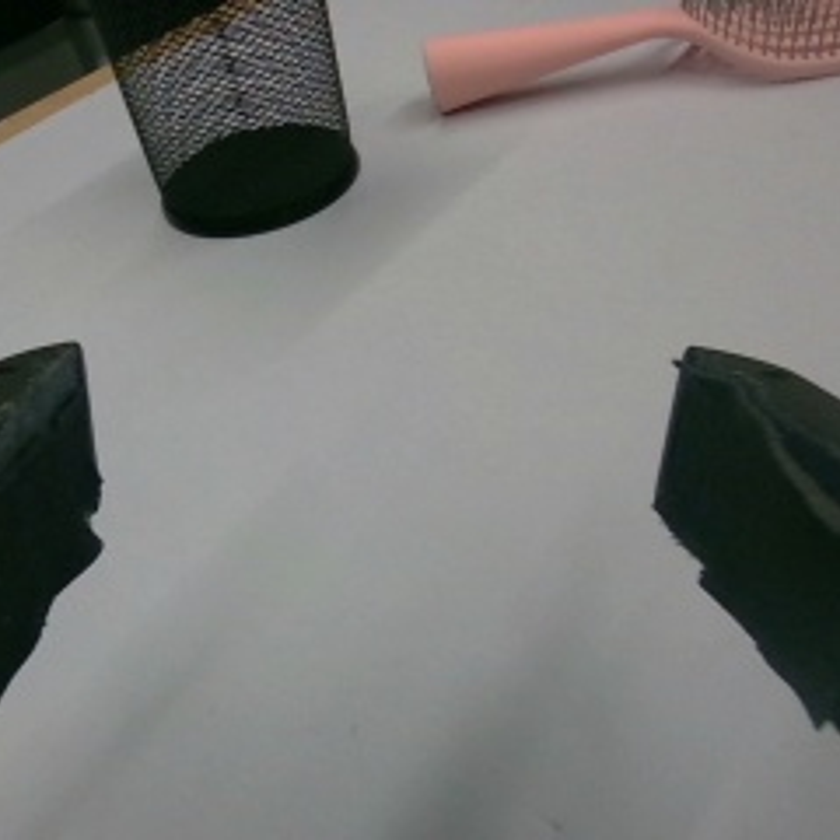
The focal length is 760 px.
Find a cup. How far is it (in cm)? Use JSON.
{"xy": [222, 61], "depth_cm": 25.9}
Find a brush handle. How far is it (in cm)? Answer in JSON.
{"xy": [484, 61], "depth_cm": 31.0}
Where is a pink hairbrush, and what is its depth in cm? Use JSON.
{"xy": [785, 40], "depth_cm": 29.6}
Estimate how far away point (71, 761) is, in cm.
14.9
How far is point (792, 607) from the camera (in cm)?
7.7
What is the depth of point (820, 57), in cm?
29.1
